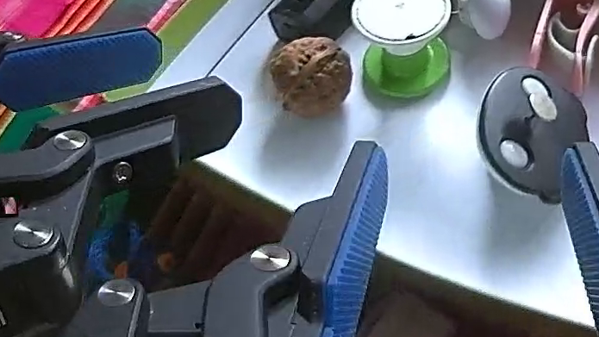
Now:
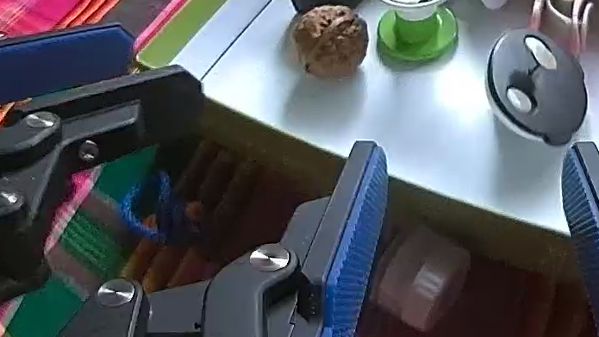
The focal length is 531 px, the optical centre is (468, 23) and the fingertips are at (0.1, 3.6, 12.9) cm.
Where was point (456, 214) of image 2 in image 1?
[442, 287]
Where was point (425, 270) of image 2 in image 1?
out of view
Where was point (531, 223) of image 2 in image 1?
[523, 303]
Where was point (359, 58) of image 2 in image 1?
[342, 95]
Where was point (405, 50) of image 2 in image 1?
[392, 86]
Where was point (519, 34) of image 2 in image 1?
[516, 74]
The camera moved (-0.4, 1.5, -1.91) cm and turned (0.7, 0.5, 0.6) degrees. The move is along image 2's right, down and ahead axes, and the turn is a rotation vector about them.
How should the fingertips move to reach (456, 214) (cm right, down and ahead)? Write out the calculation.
Match in image 1: (442, 287)
Lens distortion: too large to triangulate
Depth by eye ~ 13.5 cm
Right of the camera ~ -0.3 cm
Down from the camera ~ 5.1 cm
From the fingertips = (right, down, depth) - fingertips = (-0.3, 5.1, 13.5) - (0.1, 3.6, 12.9) = (-0.4, 1.5, 0.6) cm
Between the fingers? maybe
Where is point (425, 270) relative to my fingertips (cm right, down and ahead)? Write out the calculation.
Match in image 1: out of view, so can't triangulate
Depth by eye ~ 12.7 cm
Right of the camera ~ -1.1 cm
Down from the camera ~ 6.4 cm
From the fingertips = (right, down, depth) - fingertips = (-1.1, 6.4, 12.7) - (0.1, 3.6, 12.9) = (-1.2, 2.8, -0.2) cm
Between the fingers? no
